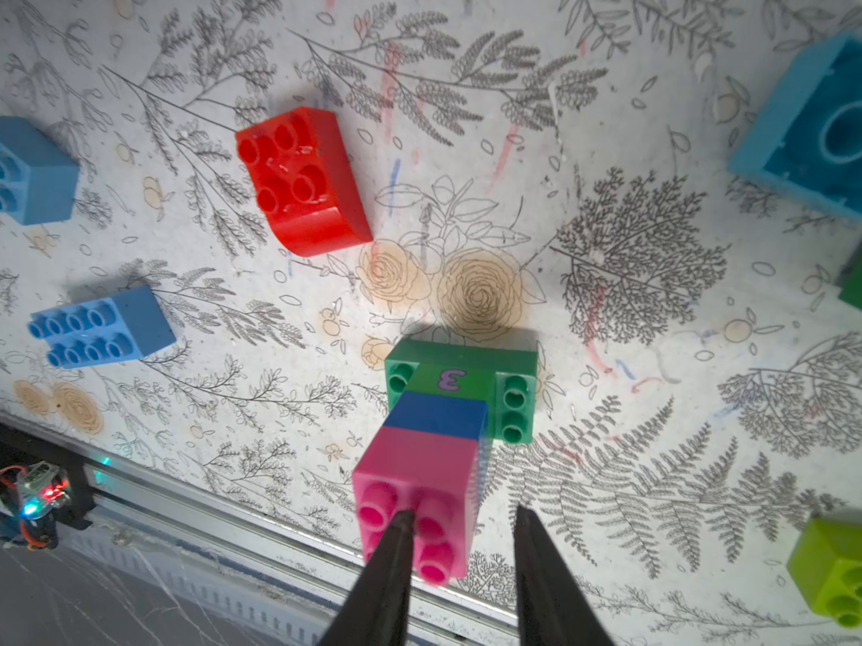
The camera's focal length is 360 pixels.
Lining the jaws up with the pink brick near (x=416, y=475) requires a translation of 1.3 centimetres left and 1.2 centimetres up.
Only counting the approach direction, the blue brick near (x=435, y=416) is forward of the fingertip plane by 2.9 centimetres.
The remaining forward travel before the fingers are even with the pink brick near (x=416, y=475) is 0.6 centimetres.
